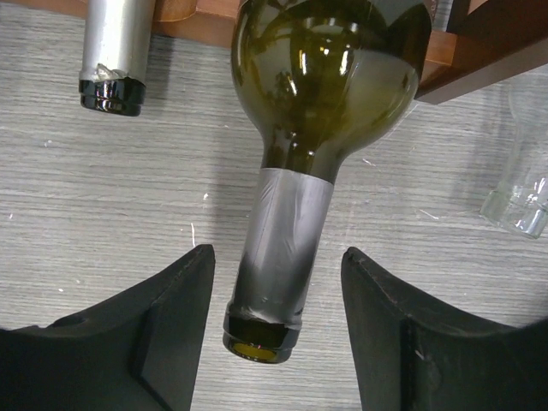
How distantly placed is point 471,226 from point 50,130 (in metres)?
0.25

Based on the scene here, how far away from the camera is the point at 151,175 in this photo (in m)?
0.21

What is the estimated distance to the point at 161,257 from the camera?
218mm

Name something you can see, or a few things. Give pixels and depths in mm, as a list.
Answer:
- green wine bottle (322,77): 118 mm

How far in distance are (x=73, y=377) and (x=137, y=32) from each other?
0.511 feet

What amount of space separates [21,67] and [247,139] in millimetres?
130

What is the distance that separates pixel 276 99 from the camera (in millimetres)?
125

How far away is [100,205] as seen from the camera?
0.21 meters

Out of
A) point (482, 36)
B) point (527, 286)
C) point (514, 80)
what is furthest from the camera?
point (527, 286)

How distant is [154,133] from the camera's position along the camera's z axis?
0.21m

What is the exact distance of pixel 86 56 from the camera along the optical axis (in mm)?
166

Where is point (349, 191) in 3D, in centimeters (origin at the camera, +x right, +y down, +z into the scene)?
(4.4, -0.8, 21.4)

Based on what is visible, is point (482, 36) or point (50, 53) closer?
point (482, 36)

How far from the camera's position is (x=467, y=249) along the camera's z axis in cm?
21.8

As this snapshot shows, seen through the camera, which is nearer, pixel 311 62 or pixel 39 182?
pixel 311 62

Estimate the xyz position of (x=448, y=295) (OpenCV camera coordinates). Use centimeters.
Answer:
(10.6, 5.5, 22.0)

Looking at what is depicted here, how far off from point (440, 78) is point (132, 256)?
0.626ft

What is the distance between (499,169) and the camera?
213 mm
